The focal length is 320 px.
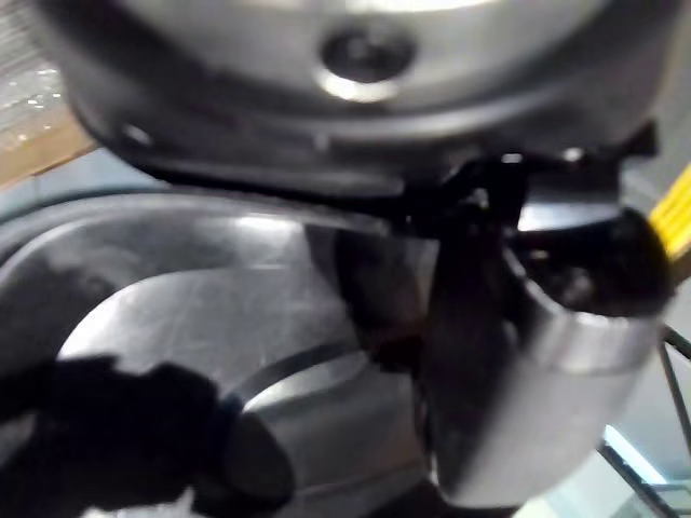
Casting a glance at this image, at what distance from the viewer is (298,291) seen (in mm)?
112

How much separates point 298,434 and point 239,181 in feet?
0.341

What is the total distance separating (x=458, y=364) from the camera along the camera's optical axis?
0.055 metres

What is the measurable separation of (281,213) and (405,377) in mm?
86

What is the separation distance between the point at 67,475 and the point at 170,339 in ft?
0.175

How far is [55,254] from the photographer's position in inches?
3.24

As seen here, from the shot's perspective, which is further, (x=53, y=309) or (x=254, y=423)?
(x=254, y=423)

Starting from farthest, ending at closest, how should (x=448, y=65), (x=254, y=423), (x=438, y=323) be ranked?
(x=254, y=423) > (x=438, y=323) > (x=448, y=65)

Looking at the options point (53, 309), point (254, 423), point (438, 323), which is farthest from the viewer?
point (254, 423)

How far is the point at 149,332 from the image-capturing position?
0.346 ft

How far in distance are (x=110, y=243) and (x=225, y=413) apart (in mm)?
70

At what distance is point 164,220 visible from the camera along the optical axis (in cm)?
8.8

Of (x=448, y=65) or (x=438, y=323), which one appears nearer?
(x=448, y=65)

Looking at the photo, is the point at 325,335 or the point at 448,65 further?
the point at 325,335

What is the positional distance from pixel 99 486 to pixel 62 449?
0.018 metres

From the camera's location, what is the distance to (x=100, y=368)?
0.340 feet

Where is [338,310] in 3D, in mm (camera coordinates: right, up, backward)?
(-8, -12, -116)

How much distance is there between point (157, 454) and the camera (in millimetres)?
114

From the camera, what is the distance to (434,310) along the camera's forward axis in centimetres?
6.4

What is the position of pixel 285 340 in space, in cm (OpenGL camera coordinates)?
(-2.7, -2.3, -11.8)

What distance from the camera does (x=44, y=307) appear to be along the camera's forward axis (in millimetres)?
86

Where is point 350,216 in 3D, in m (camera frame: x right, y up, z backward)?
(-0.002, 0.013, -0.070)

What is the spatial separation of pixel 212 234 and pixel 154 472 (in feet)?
0.290
